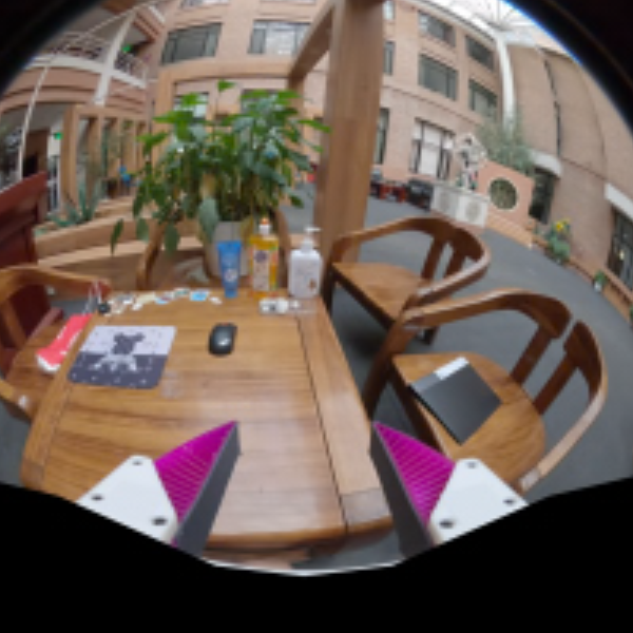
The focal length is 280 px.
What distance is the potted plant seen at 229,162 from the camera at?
1005 mm.

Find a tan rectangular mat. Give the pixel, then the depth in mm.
Tan rectangular mat not found.

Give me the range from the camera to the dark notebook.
718 mm.

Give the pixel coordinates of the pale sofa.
Not found.

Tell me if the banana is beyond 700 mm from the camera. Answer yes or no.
Can't see any banana.

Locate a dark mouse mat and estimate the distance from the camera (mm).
125,356, 498 mm

